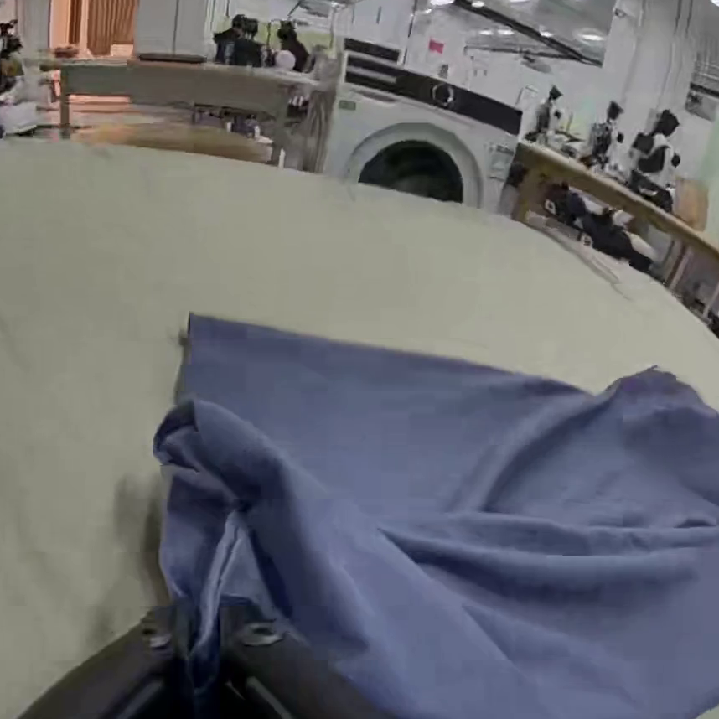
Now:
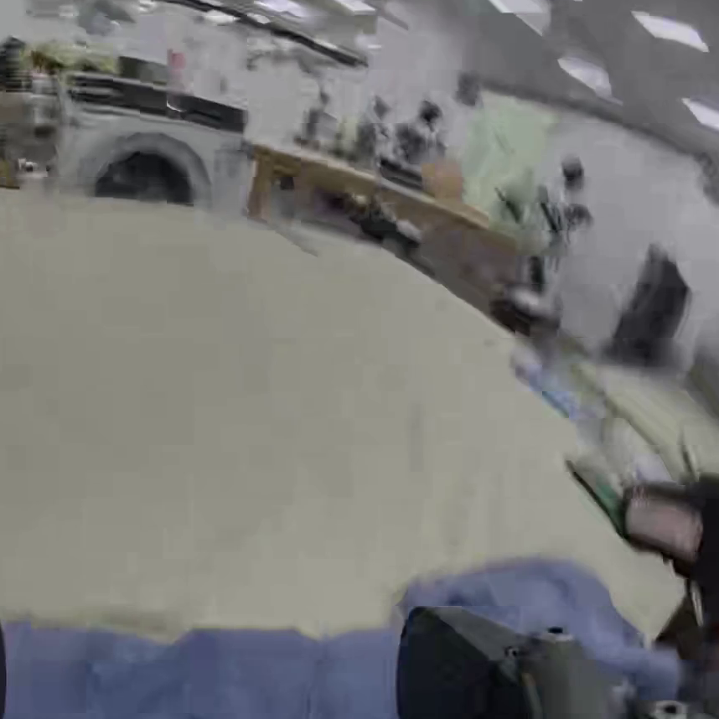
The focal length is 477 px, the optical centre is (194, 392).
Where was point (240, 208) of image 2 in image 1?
[509, 211]
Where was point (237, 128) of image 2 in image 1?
[511, 127]
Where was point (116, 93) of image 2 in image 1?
[386, 77]
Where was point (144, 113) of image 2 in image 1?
[414, 101]
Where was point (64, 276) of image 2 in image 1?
[399, 281]
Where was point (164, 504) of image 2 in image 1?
hidden
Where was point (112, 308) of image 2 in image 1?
[462, 329]
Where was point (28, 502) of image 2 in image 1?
hidden
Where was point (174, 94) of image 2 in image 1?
[445, 84]
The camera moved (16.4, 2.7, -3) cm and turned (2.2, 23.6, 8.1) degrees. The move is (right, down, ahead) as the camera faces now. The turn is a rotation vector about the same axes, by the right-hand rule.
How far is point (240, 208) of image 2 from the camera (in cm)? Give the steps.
Match in image 1: (509, 211)
Lens distortion: too large to triangulate
Depth: about 156.9 cm
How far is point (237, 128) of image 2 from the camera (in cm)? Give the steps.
Match in image 1: (511, 127)
Lens distortion: too large to triangulate
Depth: about 139.0 cm
